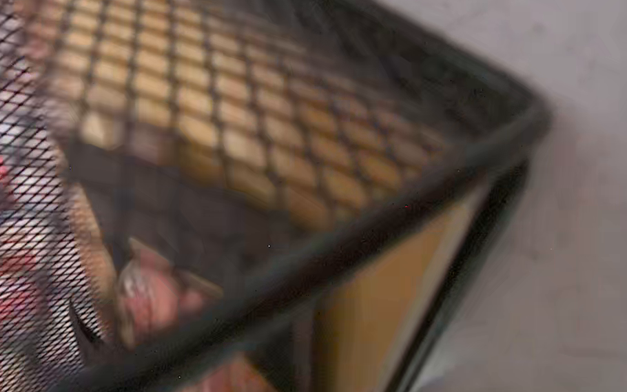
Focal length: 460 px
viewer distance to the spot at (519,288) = 6.0 cm.
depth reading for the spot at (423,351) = 7.7 cm.
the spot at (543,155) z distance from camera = 5.2 cm.
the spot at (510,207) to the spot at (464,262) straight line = 1.1 cm.
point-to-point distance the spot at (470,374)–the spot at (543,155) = 3.7 cm.
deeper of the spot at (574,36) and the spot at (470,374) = The spot at (470,374).
